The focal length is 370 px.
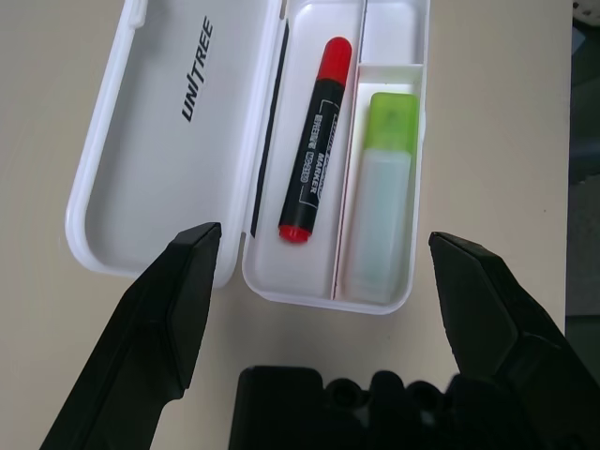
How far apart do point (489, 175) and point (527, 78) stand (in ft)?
0.21

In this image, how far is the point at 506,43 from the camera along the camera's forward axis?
215 mm

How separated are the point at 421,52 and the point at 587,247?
899mm

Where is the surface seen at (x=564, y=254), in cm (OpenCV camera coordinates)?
(13.1, 1.4, 18.2)

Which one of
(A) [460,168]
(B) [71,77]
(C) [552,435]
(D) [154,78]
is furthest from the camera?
(B) [71,77]

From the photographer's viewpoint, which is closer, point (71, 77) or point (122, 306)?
point (122, 306)

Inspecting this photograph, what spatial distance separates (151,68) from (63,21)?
0.624ft

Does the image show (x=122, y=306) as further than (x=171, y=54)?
No

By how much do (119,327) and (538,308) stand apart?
3.48 inches

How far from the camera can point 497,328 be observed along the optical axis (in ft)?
0.27

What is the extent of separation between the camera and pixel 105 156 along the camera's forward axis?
133 millimetres

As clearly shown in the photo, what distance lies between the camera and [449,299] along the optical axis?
0.11 m

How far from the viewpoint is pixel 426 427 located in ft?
0.18

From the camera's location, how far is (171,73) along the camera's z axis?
16.1 centimetres

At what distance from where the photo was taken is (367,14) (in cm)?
23.3

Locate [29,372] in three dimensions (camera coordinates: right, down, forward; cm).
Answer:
(-15.3, 8.3, 20.7)

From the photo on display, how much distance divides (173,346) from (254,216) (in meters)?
0.13

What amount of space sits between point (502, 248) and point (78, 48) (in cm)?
30.8

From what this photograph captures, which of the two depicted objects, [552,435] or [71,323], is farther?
[71,323]

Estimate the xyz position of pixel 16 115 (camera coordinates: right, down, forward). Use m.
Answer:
(-0.199, -0.077, 0.257)

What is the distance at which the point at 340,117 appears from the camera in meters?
0.22

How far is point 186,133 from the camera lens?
171mm

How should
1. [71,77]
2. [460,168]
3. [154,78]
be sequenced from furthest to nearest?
1. [71,77]
2. [460,168]
3. [154,78]
